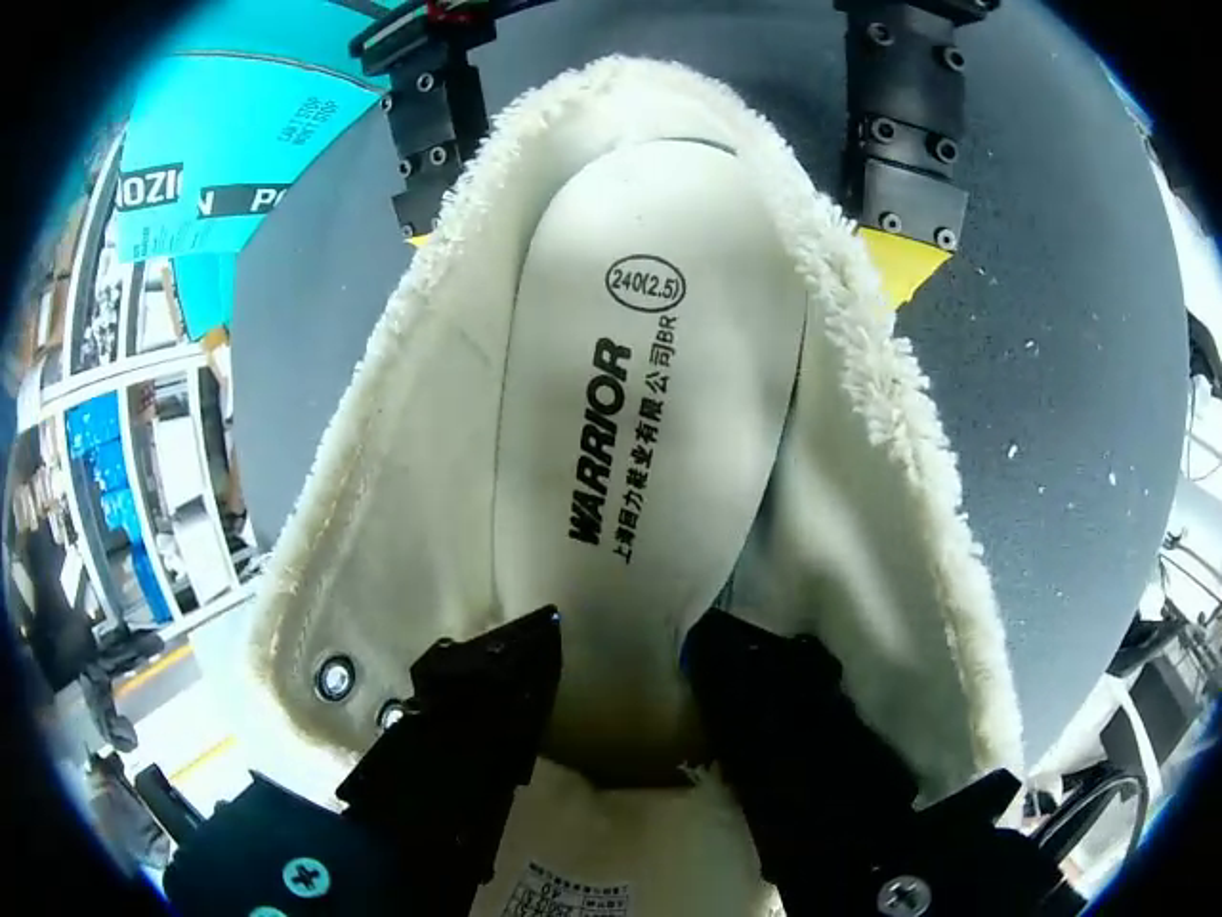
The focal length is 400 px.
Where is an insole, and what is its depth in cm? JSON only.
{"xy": [659, 314], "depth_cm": 7.9}
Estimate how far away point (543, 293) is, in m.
0.083
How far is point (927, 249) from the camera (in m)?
0.066
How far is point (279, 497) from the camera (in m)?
0.239
